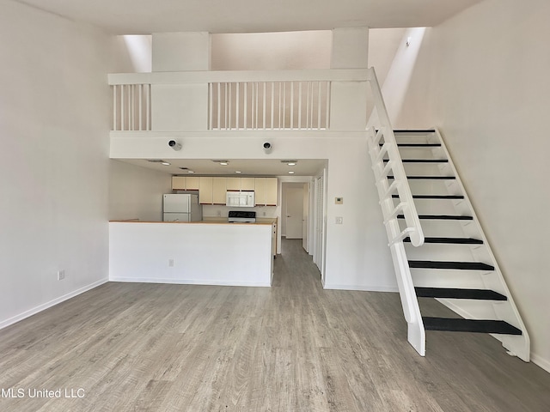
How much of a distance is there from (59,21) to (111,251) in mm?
3202

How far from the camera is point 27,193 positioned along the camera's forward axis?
279 centimetres

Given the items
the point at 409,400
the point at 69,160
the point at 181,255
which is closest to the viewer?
the point at 409,400

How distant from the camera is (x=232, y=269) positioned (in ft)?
13.4

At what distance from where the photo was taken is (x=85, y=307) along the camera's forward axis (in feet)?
10.1

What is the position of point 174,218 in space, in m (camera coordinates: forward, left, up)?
(6.08, 2.42, -0.30)

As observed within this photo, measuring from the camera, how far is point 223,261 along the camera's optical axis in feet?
13.4

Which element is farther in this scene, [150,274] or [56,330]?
[150,274]

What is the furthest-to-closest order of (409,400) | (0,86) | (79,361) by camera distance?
1. (0,86)
2. (79,361)
3. (409,400)

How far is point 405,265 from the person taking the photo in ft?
8.00

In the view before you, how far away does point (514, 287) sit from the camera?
2381 millimetres

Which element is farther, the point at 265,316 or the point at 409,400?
the point at 265,316

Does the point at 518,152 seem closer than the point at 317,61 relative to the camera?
Yes

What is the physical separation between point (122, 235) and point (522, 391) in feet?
16.1

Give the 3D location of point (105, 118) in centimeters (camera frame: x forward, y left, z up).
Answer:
(395, 264, 137)

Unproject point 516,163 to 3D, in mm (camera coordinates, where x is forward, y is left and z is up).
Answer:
(2369, -2250, 397)

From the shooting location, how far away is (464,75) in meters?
3.17

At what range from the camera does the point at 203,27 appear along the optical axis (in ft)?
12.5

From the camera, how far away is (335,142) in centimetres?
382

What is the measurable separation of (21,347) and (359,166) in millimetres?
4263

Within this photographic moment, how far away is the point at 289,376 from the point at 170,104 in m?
3.93

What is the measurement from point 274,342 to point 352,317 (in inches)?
42.6

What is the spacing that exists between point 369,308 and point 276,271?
2107mm
